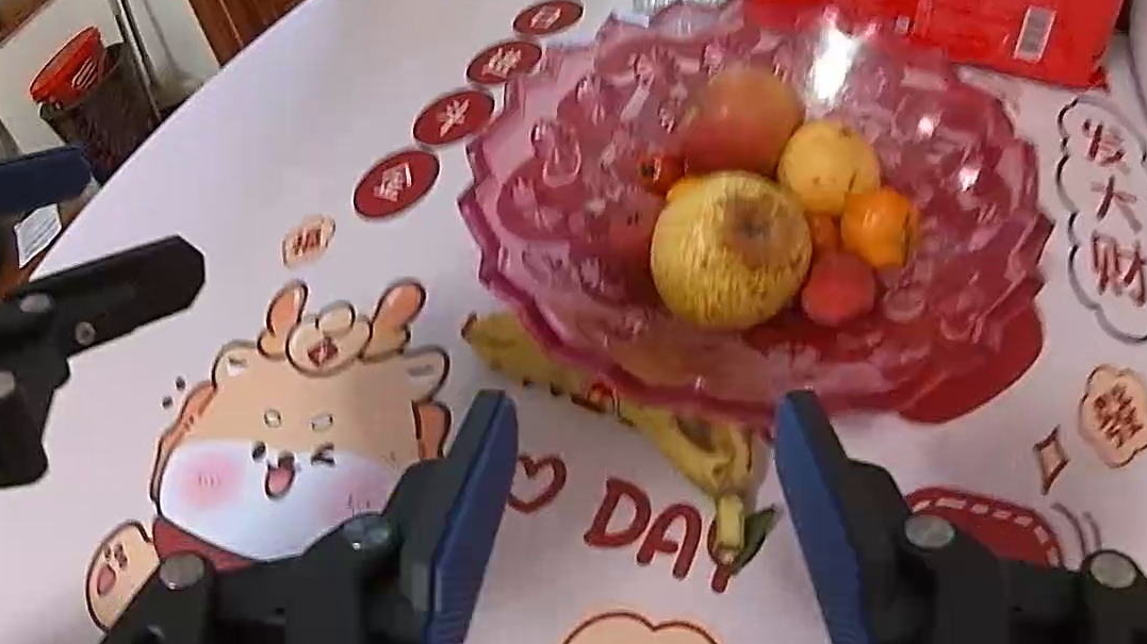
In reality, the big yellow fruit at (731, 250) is 6.9cm wide.
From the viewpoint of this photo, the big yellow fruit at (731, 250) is 26.2cm away.
